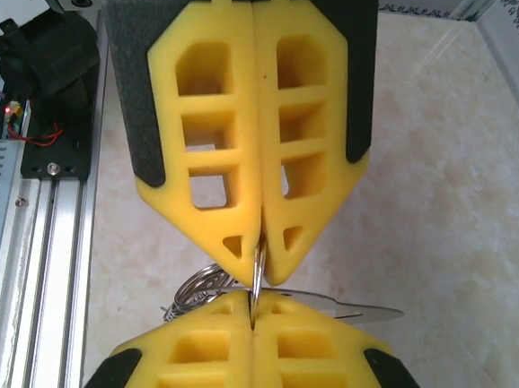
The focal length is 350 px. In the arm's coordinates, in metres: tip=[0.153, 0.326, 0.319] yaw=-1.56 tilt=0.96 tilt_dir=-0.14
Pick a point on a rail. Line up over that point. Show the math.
Rail: at (45, 254)
Going straight down, the gripper lands at: (190, 352)
Error right in the picture ≈ -0.160 m
Error up in the picture ≈ 0.092 m
Picture right, in the arm's axes = (cos(yaw), sin(yaw)) = (cos(-1.56), sin(-1.56)) = (0.011, -1.000)
Picture up, in the arm's axes = (-sin(yaw), cos(yaw)) = (1.000, 0.011)
Move = error right × picture right + error up × picture up = -0.160 × (0.011, -1.000) + 0.092 × (1.000, 0.011) = (0.090, 0.161) m
New position = tip + move = (0.153, 0.326) + (0.090, 0.161) = (0.243, 0.487) m
Length of the move = √(0.090² + 0.161²) = 0.184 m
Already lined up (within 0.02 m)? 0.184 ≥ 0.02, so no
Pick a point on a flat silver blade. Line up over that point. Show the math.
Flat silver blade: at (351, 309)
Going straight down, the gripper lands at: (190, 352)
Error right in the picture ≈ 0.182 m
Error up in the picture ≈ 0.045 m
Picture right, in the arm's axes = (cos(yaw), sin(yaw)) = (cos(-1.56), sin(-1.56)) = (0.011, -1.000)
Picture up, in the arm's axes = (-sin(yaw), cos(yaw)) = (1.000, 0.011)
Move = error right × picture right + error up × picture up = 0.182 × (0.011, -1.000) + 0.045 × (1.000, 0.011) = (0.047, -0.182) m
New position = tip + move = (0.153, 0.326) + (0.047, -0.182) = (0.200, 0.144) m
Length of the move = √(0.047² + (-0.182)²) = 0.188 m
Already lined up (within 0.02 m)? 0.188 ≥ 0.02, so no
